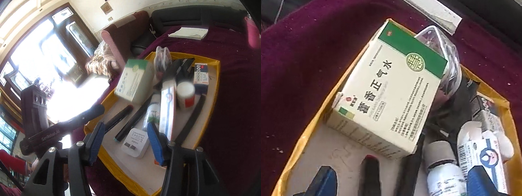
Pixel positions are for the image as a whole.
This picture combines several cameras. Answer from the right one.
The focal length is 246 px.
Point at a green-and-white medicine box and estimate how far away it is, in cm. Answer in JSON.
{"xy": [387, 94], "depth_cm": 18.8}
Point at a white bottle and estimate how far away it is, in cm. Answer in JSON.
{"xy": [444, 186], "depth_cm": 19.2}
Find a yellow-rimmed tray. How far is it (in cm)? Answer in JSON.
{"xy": [287, 178], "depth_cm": 11.9}
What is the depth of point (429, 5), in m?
0.584
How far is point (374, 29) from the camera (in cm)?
35.3
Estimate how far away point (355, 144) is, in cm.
20.5
